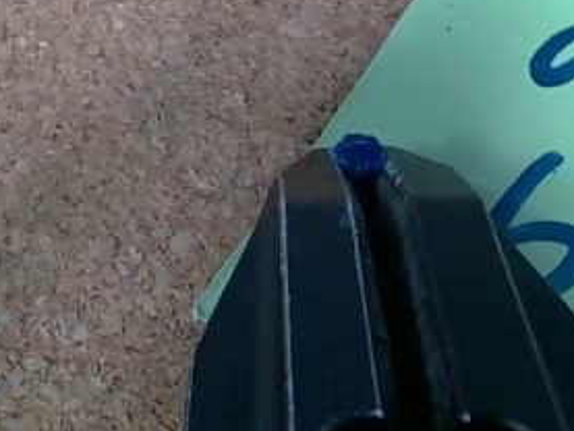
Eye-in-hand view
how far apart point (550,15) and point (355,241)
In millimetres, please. 56
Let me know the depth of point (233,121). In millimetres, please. 111
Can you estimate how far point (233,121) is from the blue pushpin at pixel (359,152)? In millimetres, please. 21
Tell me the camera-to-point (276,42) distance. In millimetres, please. 116
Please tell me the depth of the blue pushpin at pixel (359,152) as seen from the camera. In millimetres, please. 98
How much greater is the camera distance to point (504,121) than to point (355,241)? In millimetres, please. 29
